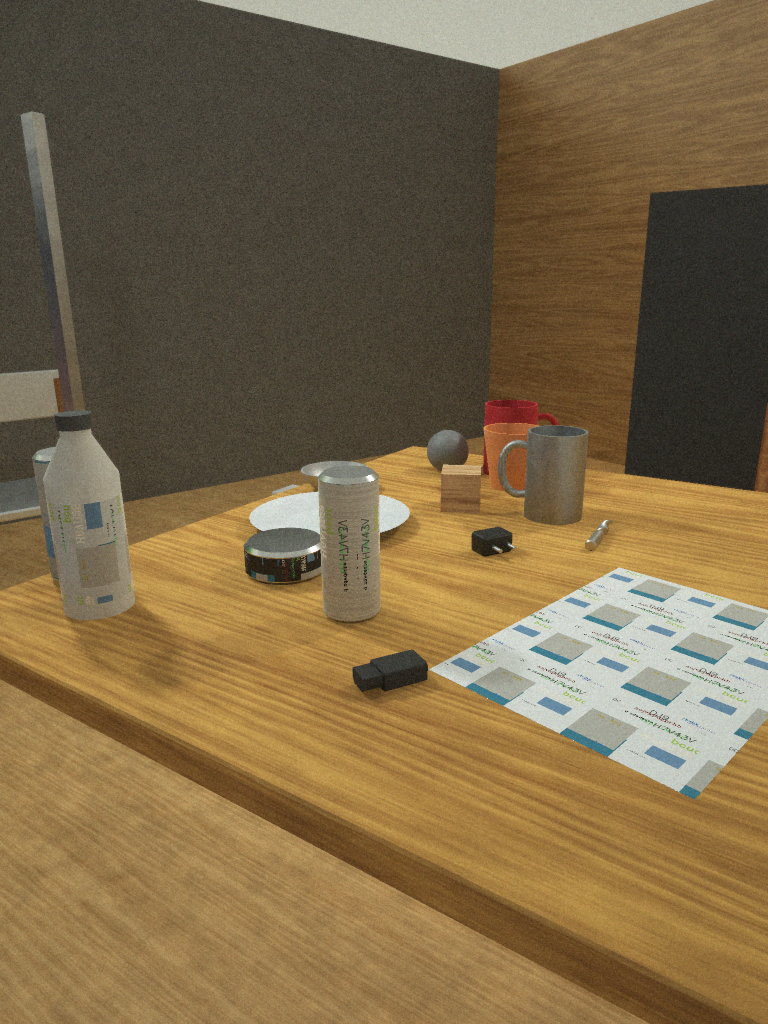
* **camera range to the ball at <447, 449> (cm):** 111
* **the plug at <492, 541> camera range (cm):** 79
* **viewer distance to the bottle at <87, 523> (cm):** 63
* **distance from camera to the spot at pixel <627, 139> (cm):** 420
* **est. distance the ball at <447, 449> to the bottle at <87, 523> (cm):** 61
